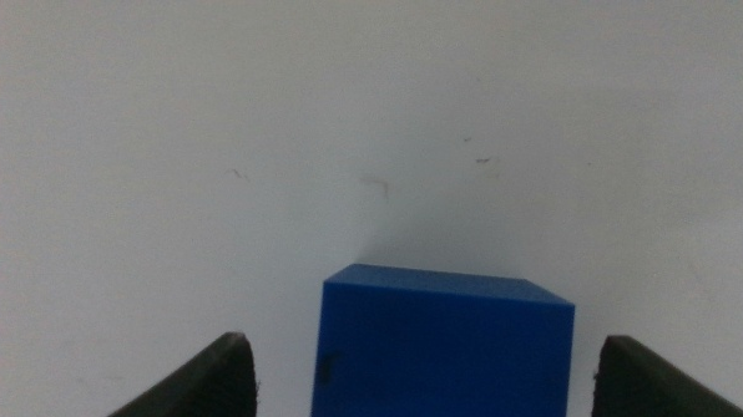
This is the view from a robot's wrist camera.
Which side of the fingers is the blue cube on, and how far over in mm?

From here, 5 millimeters right.

